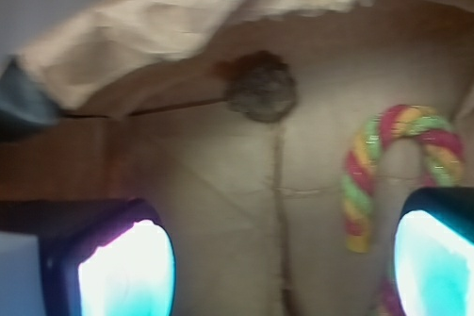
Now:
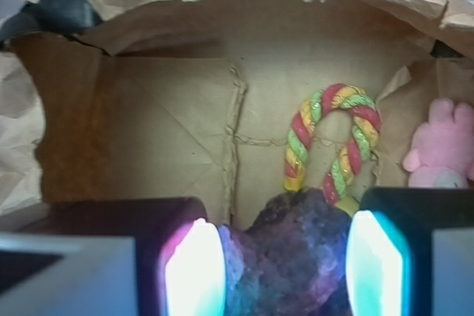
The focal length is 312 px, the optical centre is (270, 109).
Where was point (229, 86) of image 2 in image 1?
[261, 130]
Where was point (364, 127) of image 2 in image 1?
[441, 158]
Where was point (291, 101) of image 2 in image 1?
[340, 136]
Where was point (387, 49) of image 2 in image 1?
[453, 50]
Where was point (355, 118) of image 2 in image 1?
[428, 147]
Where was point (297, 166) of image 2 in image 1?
[359, 219]
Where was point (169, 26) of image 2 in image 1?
[179, 73]
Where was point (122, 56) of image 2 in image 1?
[135, 114]
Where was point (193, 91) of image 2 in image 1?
[220, 142]
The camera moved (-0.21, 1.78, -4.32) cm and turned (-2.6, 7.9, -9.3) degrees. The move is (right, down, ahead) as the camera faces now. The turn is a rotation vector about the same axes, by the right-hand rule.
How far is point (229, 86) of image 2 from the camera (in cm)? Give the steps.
Same point in image 1: (261, 130)
Lens distortion: small
Corrected for the turn = (261, 130) rotated by (2.6, -7.9, 9.3) degrees = (216, 111)
Shift in y = 111 - 86 = 25 px
Pixels from centre = 111 - 109 = 2 px
Depth = (focal length · move down - pixels from centre · move ahead) / shift = (312 · 1.78 - 2 · (-4.32)) / 25 = (555.36 - (-8.64)) / 25 = 564 / 25 = 22.6 cm
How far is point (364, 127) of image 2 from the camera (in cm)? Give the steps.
Same point in image 1: (441, 158)
Lens distortion: small
Corrected for the turn = (441, 158) rotated by (2.6, -7.9, 9.3) degrees = (380, 163)
Shift in y = 163 - 127 = 36 px
Pixels from centre = 163 - 109 = 54 px
Depth = (focal length · move down - pixels from centre · move ahead) / shift = (312 · 1.78 - 54 · (-4.32)) / 36 = (555.36 - (-233.28)) / 36 = 788.64 / 36 = 21.9 cm
